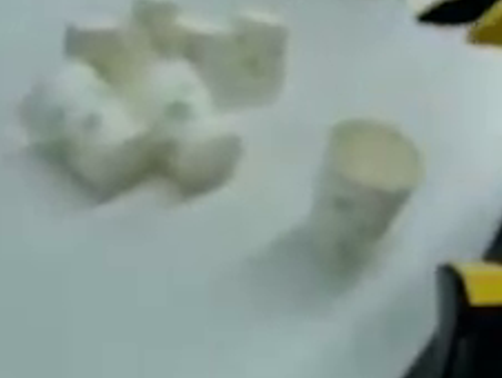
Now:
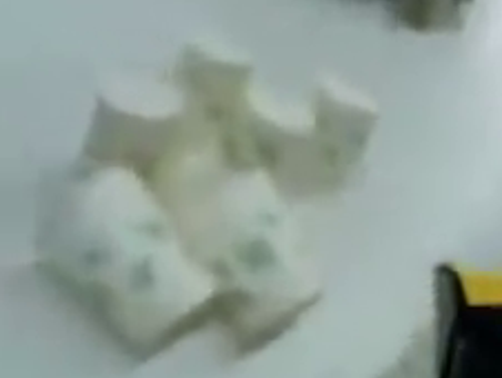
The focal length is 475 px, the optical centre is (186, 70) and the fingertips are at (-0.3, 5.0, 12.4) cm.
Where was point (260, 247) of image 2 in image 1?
[188, 107]
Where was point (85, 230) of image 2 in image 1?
[51, 100]
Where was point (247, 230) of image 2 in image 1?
[177, 96]
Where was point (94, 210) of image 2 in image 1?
[58, 87]
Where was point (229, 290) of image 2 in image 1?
[164, 138]
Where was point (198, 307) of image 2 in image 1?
[137, 145]
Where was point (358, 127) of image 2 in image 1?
[274, 41]
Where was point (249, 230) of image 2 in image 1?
[179, 96]
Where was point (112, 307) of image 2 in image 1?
[71, 155]
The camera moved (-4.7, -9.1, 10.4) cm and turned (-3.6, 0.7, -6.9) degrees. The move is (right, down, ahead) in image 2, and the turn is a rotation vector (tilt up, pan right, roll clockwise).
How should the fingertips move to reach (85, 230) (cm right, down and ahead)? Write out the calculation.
Same point in image 1: (51, 100)
Lens distortion: noticeable, but triangulation still works here
With the camera's turn undone = (51, 100) rotated by (3.6, -0.7, 6.9) degrees = (44, 53)
Parallax in y = 53 - 230 = -177 px
Pixels from centre = 53 - 70 = -17 px
Depth = (focal length * move down - pixels from centre * move ahead) / parallax = (475 * (-9.1) - (-17) * 10.4) / (-177) = (-4322.5 - (-176.8)) / (-177) = -4145.7 / (-177) = 23.4 cm
Right of the camera ~ -5.3 cm
Down from the camera ~ 8.3 cm
Offset = (right, down, depth) - fingertips = (-5.3, 8.3, 23.4) - (-0.3, 5.0, 12.4) = (-5.0, 3.3, 11.0) cm
Between the fingers? no
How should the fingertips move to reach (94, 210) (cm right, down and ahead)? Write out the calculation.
Same point in image 1: (58, 87)
Lens distortion: small
With the camera's turn undone = (58, 87) rotated by (3.6, -0.7, 6.9) degrees = (52, 41)
Parallax in y = 41 - 210 = -169 px
Pixels from centre = 41 - 70 = -29 px
Depth = (focal length * move down - pixels from centre * move ahead) / parallax = (475 * (-9.1) - (-29) * 10.4) / (-169) = (-4322.5 - (-301.6)) / (-169) = -4020.9 / (-169) = 23.8 cm
Right of the camera ~ -4.8 cm
Down from the camera ~ 7.3 cm
Offset = (right, down, depth) - fingertips = (-4.8, 7.3, 23.8) - (-0.3, 5.0, 12.4) = (-4.5, 2.3, 11.4) cm
Between the fingers? no
